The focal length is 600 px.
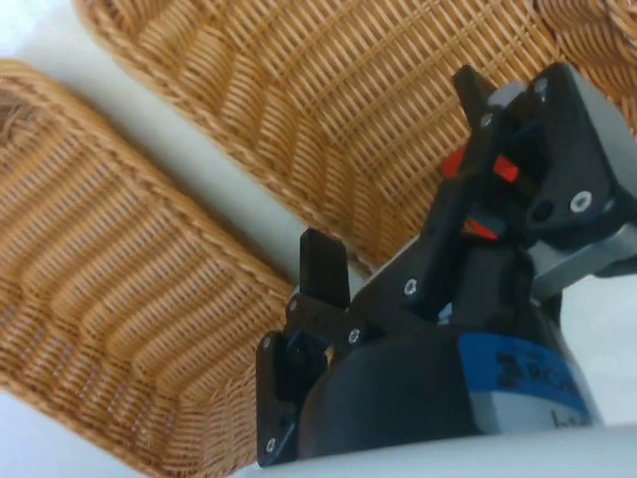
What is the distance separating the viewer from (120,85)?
0.348 metres

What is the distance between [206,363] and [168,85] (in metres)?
0.241

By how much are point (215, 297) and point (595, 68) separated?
0.897ft

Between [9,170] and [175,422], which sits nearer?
[9,170]

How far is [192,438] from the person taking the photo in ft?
1.546

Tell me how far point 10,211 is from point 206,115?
0.565 ft

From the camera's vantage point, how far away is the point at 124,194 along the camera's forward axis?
0.376 meters

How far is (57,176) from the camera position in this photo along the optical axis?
0.369 meters

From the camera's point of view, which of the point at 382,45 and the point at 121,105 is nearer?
the point at 382,45

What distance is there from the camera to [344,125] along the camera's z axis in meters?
0.347

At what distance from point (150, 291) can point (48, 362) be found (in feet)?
0.278

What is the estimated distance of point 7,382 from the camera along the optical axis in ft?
1.307

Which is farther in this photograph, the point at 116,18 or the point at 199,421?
the point at 199,421

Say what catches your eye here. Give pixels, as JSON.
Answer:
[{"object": "cube", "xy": [507, 168]}]

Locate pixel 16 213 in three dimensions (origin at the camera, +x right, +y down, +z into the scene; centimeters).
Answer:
(-19.1, -2.3, 38.3)

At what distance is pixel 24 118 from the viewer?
0.347 meters

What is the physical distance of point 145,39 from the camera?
0.910 ft

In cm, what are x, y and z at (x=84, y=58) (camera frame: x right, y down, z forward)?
(-13.1, -10.6, 33.9)
